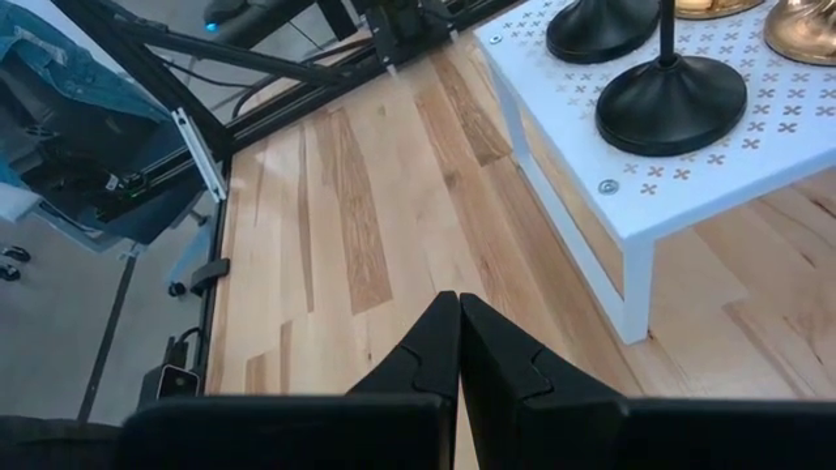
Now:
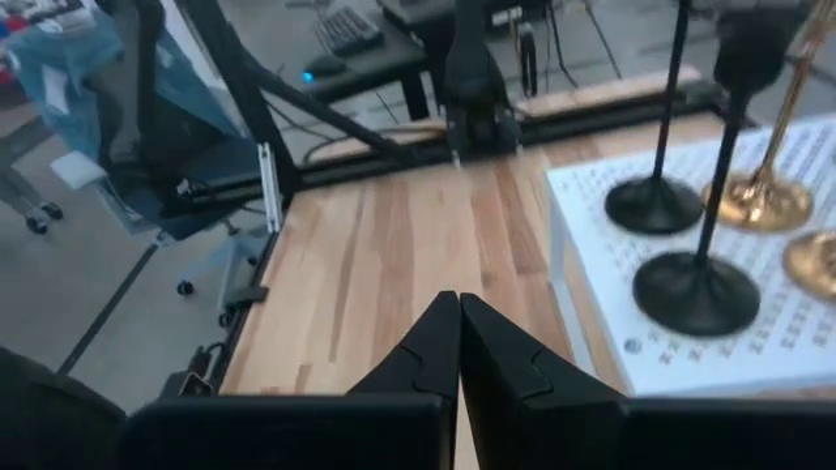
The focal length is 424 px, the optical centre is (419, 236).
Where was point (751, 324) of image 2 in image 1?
[741, 119]
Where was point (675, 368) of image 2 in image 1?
[661, 195]
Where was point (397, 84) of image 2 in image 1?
[314, 8]
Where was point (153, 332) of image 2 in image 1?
[160, 339]
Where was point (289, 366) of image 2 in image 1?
[269, 329]
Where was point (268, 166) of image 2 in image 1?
[191, 133]
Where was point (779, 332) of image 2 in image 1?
[774, 117]
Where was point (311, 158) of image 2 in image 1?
[240, 112]
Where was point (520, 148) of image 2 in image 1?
[455, 33]
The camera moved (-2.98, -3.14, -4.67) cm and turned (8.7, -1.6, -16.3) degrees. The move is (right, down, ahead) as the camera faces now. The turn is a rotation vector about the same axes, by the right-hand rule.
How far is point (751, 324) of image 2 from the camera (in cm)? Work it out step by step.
In image 1: (741, 119)
Lens distortion: small
Without the rotation = (741, 119) rotated by (-8.7, 1.6, 16.3) degrees = (767, 280)
Parallax in y = 280 - 324 = -44 px
Pixels from centre = 280 - 236 = 44 px
Depth = (focal length * move down - pixels from centre * move ahead) / parallax = (424 * (-3.14) - 44 * (-4.67)) / (-44) = (-1331.36 - (-205.48)) / (-44) = -1125.88 / (-44) = 25.6 cm
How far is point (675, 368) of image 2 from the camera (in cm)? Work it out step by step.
In image 1: (661, 195)
Lens distortion: small
Without the rotation = (661, 195) rotated by (-8.7, 1.6, 16.3) degrees = (672, 332)
Parallax in y = 332 - 368 = -36 px
Pixels from centre = 332 - 236 = 96 px
Depth = (focal length * move down - pixels from centre * move ahead) / parallax = (424 * (-3.14) - 96 * (-4.67)) / (-36) = (-1331.36 - (-448.32)) / (-36) = -883.04 / (-36) = 24.5 cm
